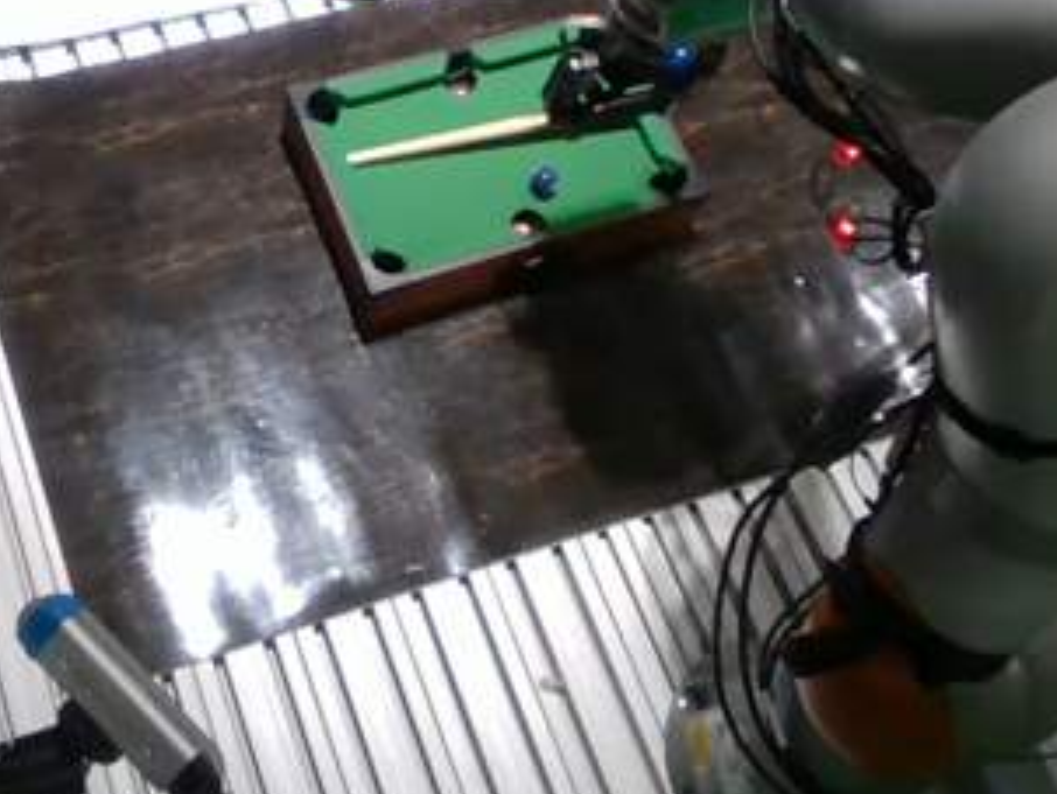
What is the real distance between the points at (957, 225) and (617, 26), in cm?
50.7
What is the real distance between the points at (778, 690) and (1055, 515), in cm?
24.5
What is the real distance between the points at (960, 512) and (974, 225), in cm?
21.7
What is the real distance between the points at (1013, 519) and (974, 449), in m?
0.044
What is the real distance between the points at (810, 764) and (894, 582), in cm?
15.0
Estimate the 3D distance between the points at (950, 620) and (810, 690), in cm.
11.3
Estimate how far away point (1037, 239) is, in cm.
70.5
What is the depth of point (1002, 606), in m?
0.883
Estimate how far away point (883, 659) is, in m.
0.933
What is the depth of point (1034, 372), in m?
0.745
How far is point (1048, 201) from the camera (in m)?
0.704
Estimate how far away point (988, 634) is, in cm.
89.4
